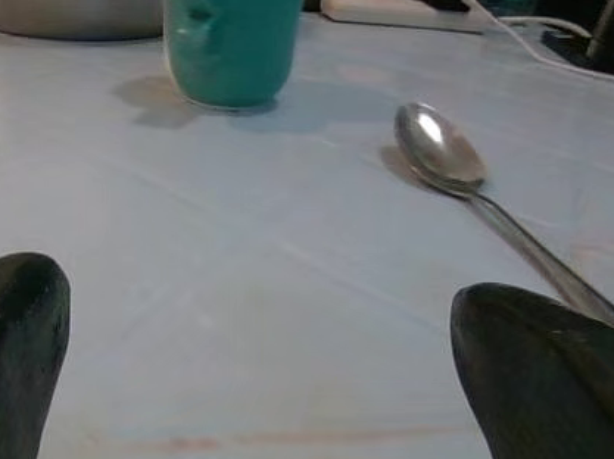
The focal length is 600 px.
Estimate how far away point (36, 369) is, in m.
0.086
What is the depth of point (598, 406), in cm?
6.5
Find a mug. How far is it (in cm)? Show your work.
Location: (234, 12)
Opposite edges: (164, 2), (296, 26)
Size in the image = sqrt((296 - 164)^2 + (26 - 2)^2) = 134 px
True size: about 7.4 cm
Distance from the camera = focal length * true size / size in the image = 600 * 7.4 / 134 = 33.1 cm
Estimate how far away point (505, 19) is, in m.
0.698
